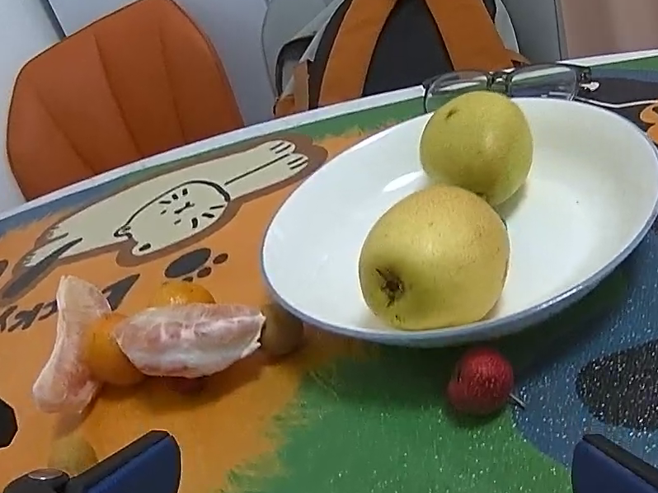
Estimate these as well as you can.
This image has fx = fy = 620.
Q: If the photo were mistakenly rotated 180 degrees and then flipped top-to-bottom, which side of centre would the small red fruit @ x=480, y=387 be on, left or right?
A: Left.
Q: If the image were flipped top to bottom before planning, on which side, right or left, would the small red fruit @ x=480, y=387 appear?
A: Right.
